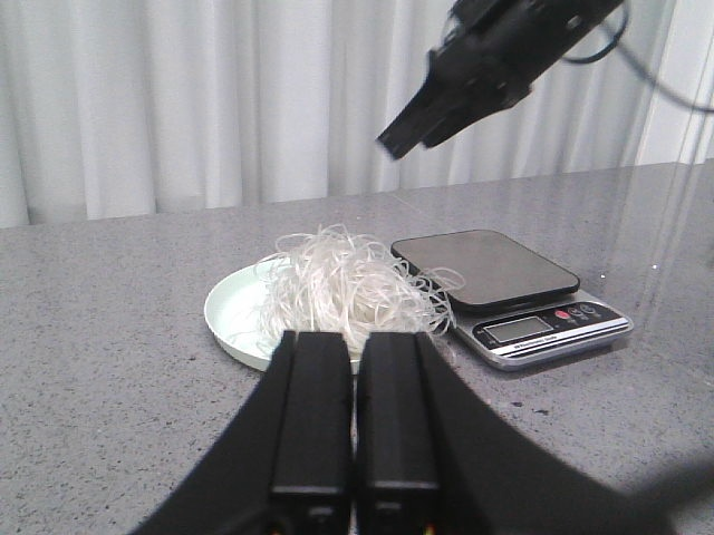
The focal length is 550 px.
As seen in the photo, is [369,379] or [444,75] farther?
[444,75]

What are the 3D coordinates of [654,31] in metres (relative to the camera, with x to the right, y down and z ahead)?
(0.540, -0.385, 1.005)

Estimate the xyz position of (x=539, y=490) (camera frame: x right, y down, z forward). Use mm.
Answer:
(22, 30, 66)

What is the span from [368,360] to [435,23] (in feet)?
2.595

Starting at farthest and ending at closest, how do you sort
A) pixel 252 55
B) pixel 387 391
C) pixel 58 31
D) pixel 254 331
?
pixel 252 55, pixel 58 31, pixel 254 331, pixel 387 391

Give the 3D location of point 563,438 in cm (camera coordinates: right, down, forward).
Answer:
(13.4, 12.7, 35.8)

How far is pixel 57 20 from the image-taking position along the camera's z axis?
60.7 centimetres

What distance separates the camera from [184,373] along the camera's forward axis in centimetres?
40.1

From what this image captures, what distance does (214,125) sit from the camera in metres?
0.705

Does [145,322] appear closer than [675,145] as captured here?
Yes

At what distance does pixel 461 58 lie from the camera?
349 mm

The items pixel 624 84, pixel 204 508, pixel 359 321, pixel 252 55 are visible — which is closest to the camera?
pixel 204 508

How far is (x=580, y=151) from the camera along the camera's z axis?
1.027m

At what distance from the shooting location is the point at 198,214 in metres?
0.716

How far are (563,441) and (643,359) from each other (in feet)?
0.465

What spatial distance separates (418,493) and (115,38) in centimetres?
66.7

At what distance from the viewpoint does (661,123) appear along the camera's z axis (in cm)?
108.6

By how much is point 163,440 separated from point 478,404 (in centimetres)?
30.4

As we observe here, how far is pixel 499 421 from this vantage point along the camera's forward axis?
82 mm

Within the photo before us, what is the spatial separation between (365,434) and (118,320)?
1.418ft

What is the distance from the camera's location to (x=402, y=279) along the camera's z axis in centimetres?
43.3

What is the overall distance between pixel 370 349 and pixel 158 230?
1.967ft

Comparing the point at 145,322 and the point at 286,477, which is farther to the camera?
the point at 145,322
